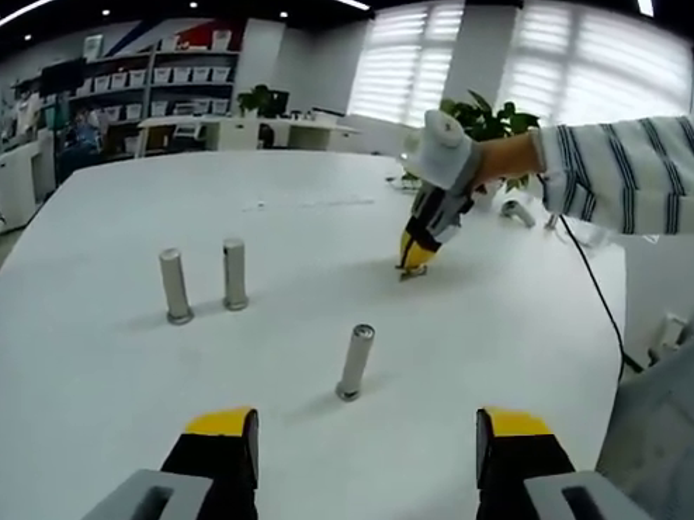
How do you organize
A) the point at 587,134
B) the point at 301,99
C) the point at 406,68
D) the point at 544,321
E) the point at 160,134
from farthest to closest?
1. the point at 301,99
2. the point at 160,134
3. the point at 406,68
4. the point at 544,321
5. the point at 587,134

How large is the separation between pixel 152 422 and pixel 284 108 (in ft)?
12.69

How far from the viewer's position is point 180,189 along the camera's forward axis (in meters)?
0.54

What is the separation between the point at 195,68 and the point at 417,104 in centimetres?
356.8

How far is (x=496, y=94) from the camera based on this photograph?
7.130ft

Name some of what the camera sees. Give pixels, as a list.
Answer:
- black cable [601, 300]

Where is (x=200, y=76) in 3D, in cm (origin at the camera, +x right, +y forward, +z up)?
(-240.8, 373.5, 302.4)

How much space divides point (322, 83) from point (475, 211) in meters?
4.75

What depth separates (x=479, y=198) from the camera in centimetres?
83.3

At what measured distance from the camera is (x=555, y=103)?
1.74m

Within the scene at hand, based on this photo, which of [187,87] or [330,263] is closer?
[330,263]

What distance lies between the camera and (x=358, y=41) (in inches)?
143.70

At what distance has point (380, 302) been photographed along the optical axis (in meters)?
0.31

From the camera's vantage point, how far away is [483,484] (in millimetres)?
67

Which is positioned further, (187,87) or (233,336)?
(187,87)

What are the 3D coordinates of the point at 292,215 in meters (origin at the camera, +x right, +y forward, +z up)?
(-0.090, 0.486, 0.074)

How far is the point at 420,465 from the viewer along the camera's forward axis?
0.510 ft

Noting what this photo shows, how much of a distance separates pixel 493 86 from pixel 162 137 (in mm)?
4442
